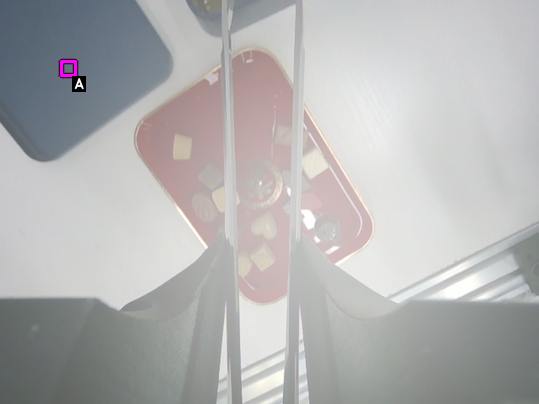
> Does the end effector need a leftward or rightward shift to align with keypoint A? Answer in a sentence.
Horizontally, keypoint A is offset from the gripper to the left.
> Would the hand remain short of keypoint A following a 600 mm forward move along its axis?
no
